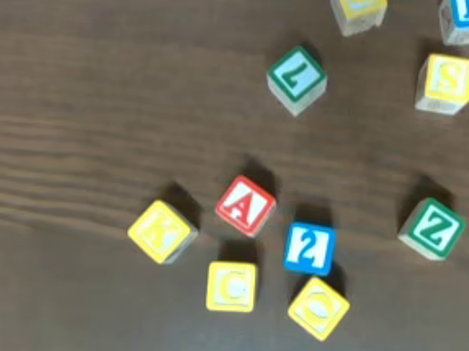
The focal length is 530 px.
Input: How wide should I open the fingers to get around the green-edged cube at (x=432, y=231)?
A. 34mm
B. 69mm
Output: A.
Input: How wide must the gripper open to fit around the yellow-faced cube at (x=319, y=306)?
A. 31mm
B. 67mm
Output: A.
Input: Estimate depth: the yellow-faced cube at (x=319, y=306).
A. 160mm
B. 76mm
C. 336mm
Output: C.
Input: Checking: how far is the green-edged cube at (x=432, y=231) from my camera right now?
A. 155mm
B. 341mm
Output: B.
